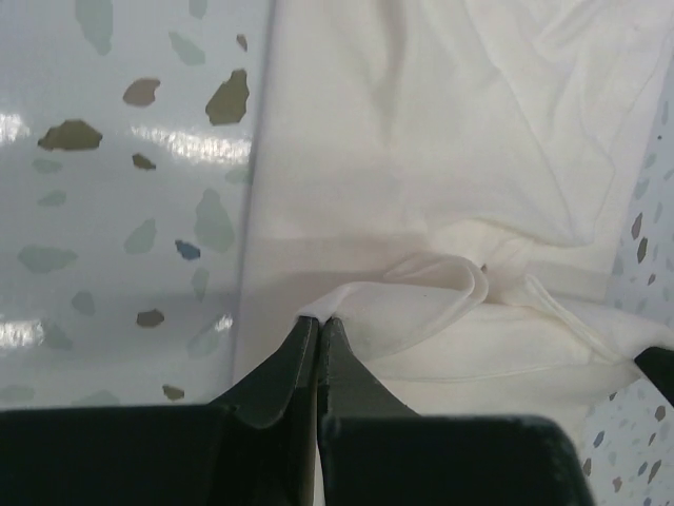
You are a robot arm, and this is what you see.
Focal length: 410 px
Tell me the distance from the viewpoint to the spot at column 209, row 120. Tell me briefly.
The spot at column 209, row 120 has a depth from the camera of 163 mm.

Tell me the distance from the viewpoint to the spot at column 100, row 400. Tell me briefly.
The spot at column 100, row 400 has a depth from the camera of 165 mm.

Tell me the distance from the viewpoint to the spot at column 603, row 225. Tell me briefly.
The spot at column 603, row 225 has a depth from the camera of 286 mm.

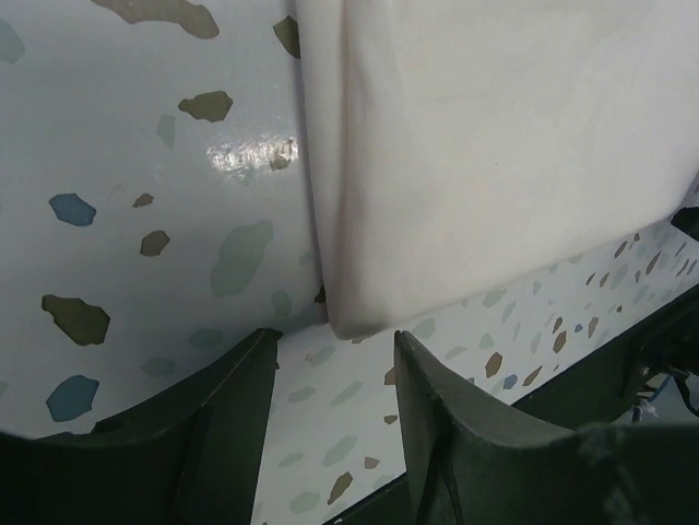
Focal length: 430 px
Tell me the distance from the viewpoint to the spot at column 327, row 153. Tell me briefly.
The spot at column 327, row 153 has a depth from the camera of 133 mm.

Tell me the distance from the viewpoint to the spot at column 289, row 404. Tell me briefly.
The spot at column 289, row 404 has a depth from the camera of 172 mm.

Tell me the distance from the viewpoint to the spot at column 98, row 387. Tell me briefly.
The spot at column 98, row 387 has a depth from the camera of 125 mm.

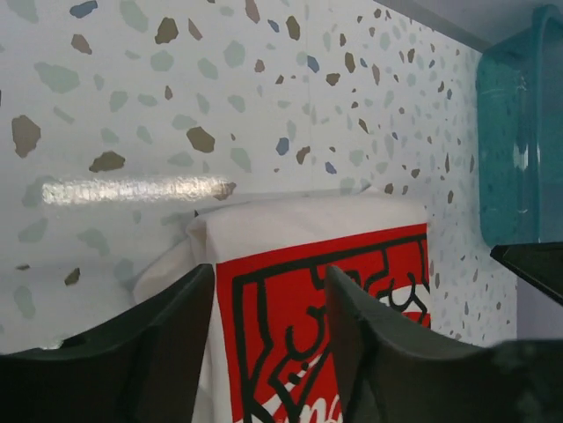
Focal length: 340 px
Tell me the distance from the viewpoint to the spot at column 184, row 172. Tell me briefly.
The spot at column 184, row 172 has a depth from the camera of 228 mm.

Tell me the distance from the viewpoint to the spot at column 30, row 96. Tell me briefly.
The spot at column 30, row 96 has a depth from the camera of 175 mm.

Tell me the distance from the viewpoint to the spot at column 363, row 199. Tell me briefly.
The spot at column 363, row 199 has a depth from the camera of 316 mm.

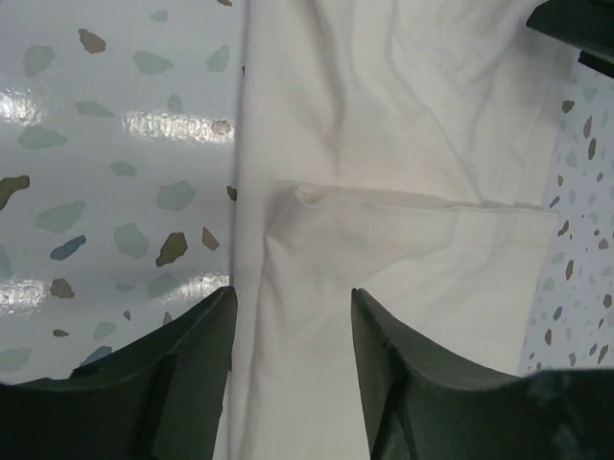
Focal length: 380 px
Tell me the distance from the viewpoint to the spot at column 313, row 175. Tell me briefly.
The spot at column 313, row 175 has a depth from the camera of 224 mm.

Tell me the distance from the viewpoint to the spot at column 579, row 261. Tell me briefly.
The spot at column 579, row 261 has a depth from the camera of 379 mm.

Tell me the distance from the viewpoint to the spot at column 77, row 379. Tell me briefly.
The spot at column 77, row 379 has a depth from the camera of 66 mm.

